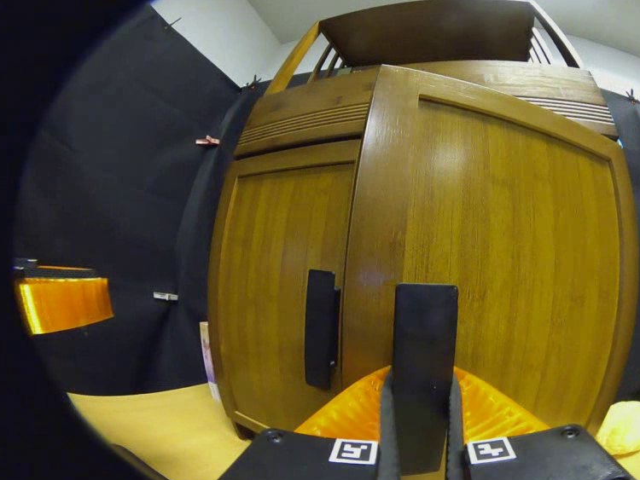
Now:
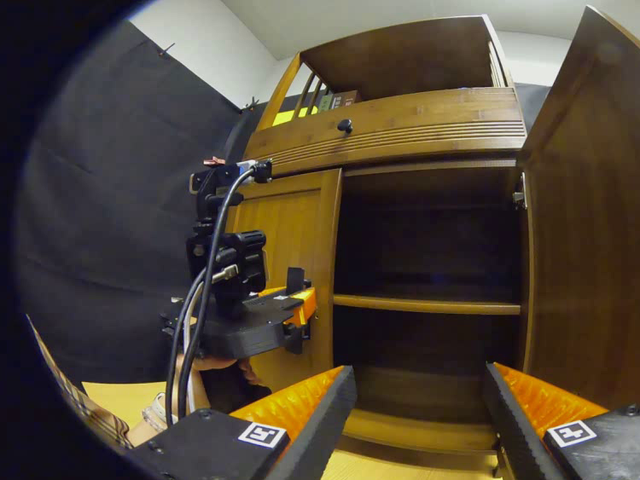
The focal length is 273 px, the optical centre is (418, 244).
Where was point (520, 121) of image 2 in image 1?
[604, 106]
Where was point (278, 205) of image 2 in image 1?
[291, 183]
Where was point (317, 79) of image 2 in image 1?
[334, 53]
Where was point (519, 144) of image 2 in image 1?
[609, 129]
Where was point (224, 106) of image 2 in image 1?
[222, 83]
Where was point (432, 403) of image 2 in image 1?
hidden
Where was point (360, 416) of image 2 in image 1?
hidden
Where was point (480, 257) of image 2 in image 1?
hidden
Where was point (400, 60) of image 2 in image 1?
[432, 37]
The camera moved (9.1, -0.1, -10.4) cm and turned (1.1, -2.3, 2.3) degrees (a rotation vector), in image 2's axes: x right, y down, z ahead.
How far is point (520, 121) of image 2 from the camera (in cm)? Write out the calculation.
Same point in image 1: (604, 106)
Lens distortion: too large to triangulate
Estimated depth ~ 34.9 cm
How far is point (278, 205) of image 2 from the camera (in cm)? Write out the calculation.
Same point in image 1: (291, 183)
Lens distortion: too large to triangulate
Estimated depth ~ 43.7 cm
